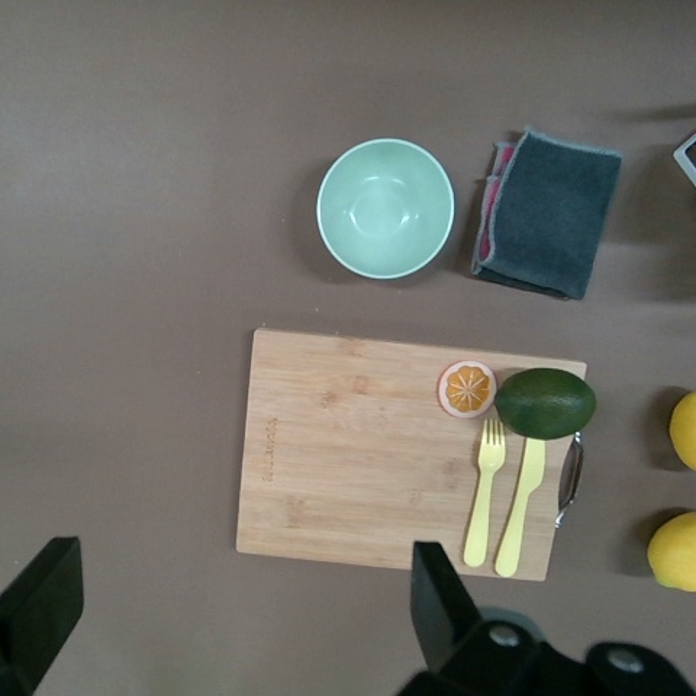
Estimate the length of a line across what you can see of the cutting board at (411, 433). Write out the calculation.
Physical size ≈ 23.7 cm
Edge pixels: (398, 567), (420, 345)
Apparent size = √((420 - 398)² + (567 - 345)²) = 223 px
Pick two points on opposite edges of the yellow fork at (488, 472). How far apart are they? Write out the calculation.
Physical size ≈ 15.6 cm
Edge pixels: (475, 565), (497, 420)
Apparent size = √((497 - 475)² + (565 - 420)²) = 147 px
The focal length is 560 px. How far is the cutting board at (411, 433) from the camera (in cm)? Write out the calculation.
Depth = focal length × physical size / apparent size = 560 × 23.7 / 223 = 59.5 cm
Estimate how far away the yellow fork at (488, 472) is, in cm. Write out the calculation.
Depth = focal length × physical size / apparent size = 560 × 15.6 / 147 = 59.4 cm
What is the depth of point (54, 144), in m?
0.541
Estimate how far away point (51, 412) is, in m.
0.586
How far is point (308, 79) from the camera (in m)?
0.525
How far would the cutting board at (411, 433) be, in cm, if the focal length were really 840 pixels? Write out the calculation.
Depth = focal length × physical size / apparent size = 840 × 23.7 / 223 = 89.3 cm
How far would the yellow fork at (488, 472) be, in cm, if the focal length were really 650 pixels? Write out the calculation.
Depth = focal length × physical size / apparent size = 650 × 15.6 / 147 = 69.0 cm
